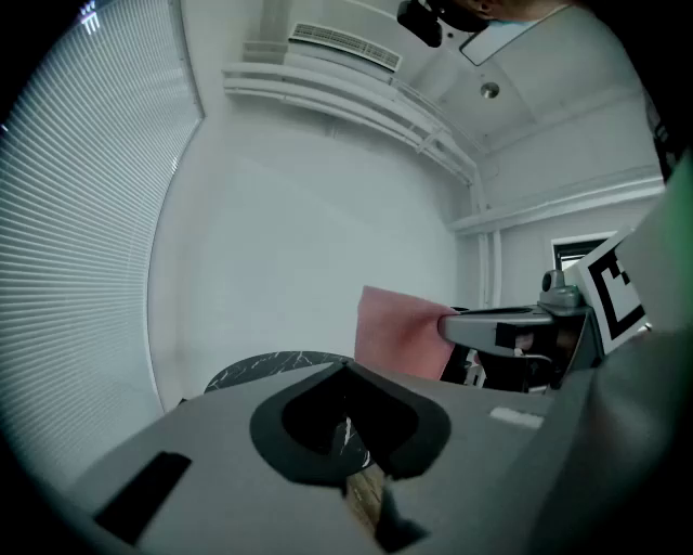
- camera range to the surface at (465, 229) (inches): 67
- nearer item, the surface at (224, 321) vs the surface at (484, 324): surface at (484, 324)
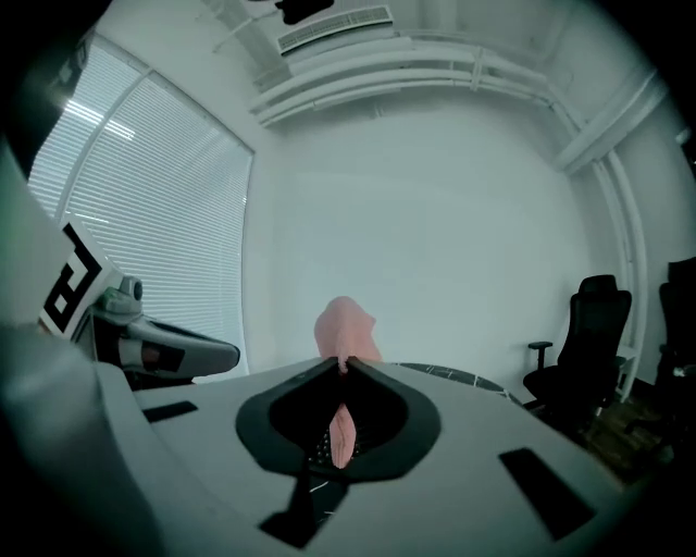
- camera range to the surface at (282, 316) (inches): 51
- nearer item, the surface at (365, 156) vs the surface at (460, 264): surface at (460, 264)
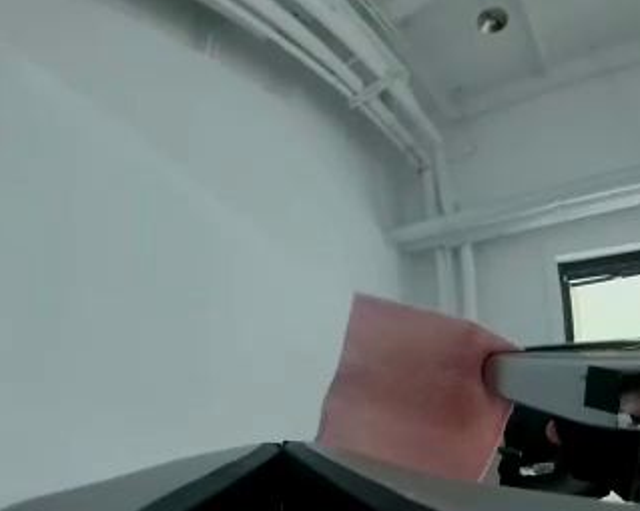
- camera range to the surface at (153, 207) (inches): 42
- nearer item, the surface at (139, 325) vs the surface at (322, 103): surface at (139, 325)
